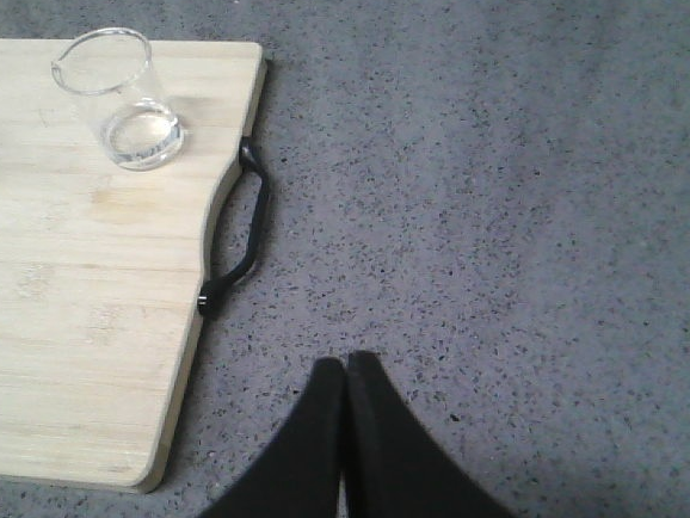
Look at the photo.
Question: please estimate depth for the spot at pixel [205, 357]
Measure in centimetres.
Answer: About 28.4 centimetres from the camera.

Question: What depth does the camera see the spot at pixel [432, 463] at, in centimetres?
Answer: It's 7.8 centimetres away.

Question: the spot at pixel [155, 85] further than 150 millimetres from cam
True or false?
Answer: True.

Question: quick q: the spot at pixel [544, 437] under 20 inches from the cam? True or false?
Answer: True.

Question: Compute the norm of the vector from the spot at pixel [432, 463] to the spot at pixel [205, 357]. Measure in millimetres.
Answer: The distance is about 221 millimetres.

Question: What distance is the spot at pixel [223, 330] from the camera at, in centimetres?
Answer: 29.1 centimetres, roughly.

